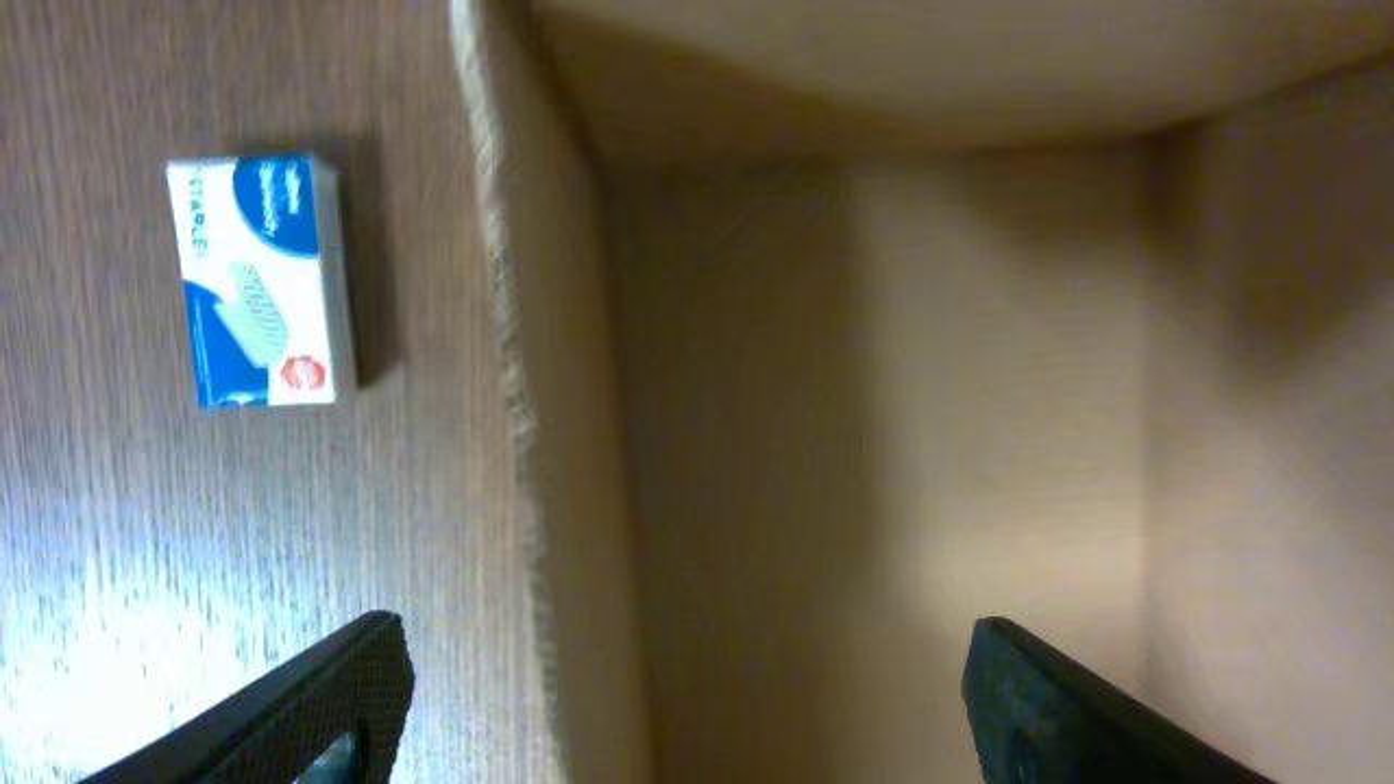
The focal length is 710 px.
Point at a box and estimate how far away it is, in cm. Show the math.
Location: (253, 203)
Edges: (250, 158), (272, 405)
Size in the image = sqrt((272 - 250)**2 + (405 - 158)**2) = 248 px
Real size ~ 5.2 cm
Depth = focal length * real size / size in the image = 710 * 5.2 / 248 = 14.9 cm
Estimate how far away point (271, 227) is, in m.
0.15
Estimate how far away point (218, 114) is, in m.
0.16
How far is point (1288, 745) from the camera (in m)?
0.14
